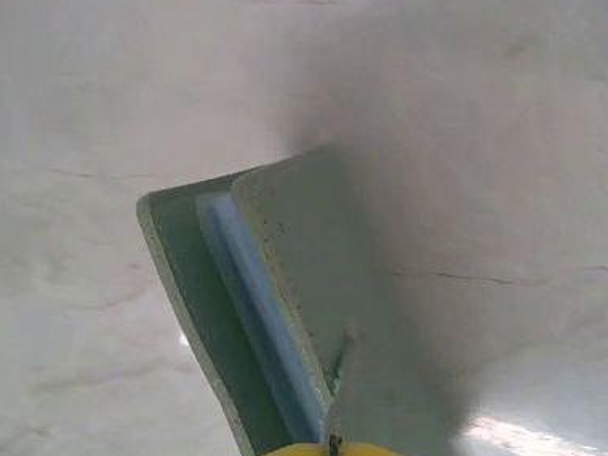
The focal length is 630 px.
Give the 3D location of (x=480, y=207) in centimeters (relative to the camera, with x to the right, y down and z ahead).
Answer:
(5.1, -0.6, 18.1)

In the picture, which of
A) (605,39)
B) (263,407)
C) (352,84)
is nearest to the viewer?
(263,407)

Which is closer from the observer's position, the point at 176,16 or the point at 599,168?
the point at 599,168

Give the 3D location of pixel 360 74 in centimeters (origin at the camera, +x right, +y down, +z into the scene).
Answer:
(1.7, -4.5, 18.4)

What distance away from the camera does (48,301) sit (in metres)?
0.24

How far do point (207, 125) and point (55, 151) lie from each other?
0.199 feet

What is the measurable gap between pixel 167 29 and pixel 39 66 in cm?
5.2

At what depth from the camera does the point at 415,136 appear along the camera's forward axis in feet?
0.60

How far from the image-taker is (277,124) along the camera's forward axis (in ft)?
0.64

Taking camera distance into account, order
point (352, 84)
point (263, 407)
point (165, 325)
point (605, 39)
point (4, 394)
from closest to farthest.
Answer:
1. point (263, 407)
2. point (605, 39)
3. point (352, 84)
4. point (165, 325)
5. point (4, 394)

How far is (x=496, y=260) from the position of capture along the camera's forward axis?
0.18 meters

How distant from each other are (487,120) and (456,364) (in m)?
0.07

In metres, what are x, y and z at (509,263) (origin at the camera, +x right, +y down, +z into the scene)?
(0.060, 0.010, 0.182)

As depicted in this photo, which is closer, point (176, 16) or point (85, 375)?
point (176, 16)

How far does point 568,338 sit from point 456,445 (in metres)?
0.05

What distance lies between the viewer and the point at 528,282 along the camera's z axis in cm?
18.1

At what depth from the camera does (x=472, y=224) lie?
183 mm

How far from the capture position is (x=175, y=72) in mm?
203

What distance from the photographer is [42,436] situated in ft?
0.84

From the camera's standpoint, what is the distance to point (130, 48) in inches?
8.12

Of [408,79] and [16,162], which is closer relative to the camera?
[408,79]

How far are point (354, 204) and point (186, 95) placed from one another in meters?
0.07
